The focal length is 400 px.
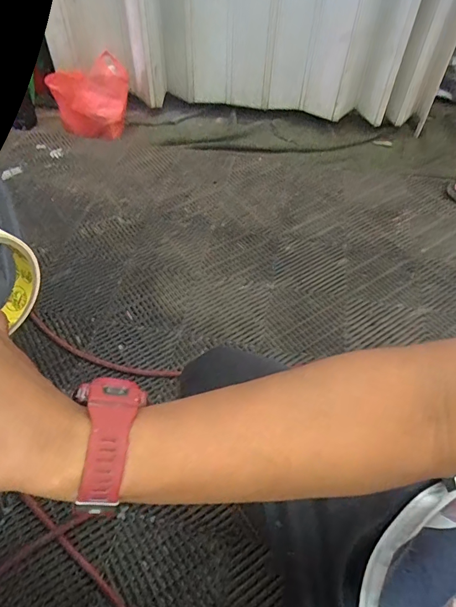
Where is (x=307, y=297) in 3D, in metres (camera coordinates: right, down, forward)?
(0.211, -0.015, 1.062)

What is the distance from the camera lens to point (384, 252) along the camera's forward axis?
3.815 ft

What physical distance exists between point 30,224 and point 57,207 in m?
0.097

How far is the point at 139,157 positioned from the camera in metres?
1.442

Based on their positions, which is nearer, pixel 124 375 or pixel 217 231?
pixel 124 375

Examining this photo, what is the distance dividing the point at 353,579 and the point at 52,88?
5.309 ft

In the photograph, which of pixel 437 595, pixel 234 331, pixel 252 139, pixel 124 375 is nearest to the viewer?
pixel 437 595

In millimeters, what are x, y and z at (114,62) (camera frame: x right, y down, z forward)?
(-401, -851, 1418)

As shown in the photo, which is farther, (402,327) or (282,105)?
(282,105)

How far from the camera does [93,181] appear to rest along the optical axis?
133.3 centimetres

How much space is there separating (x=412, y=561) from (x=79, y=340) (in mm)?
817

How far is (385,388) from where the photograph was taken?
0.246 meters

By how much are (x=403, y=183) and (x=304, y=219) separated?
375 millimetres

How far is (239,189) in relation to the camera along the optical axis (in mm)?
1338

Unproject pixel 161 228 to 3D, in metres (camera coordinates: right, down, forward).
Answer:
(-0.202, -0.228, 1.221)

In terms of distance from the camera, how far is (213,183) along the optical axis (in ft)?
4.434

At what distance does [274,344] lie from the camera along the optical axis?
0.976 meters

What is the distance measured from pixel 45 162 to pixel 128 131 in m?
0.343

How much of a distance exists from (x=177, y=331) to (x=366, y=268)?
56.0cm

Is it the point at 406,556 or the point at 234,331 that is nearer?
the point at 406,556

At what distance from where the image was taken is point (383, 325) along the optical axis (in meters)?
1.013

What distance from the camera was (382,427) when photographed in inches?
9.38

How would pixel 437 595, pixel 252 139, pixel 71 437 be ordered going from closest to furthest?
pixel 71 437 → pixel 437 595 → pixel 252 139
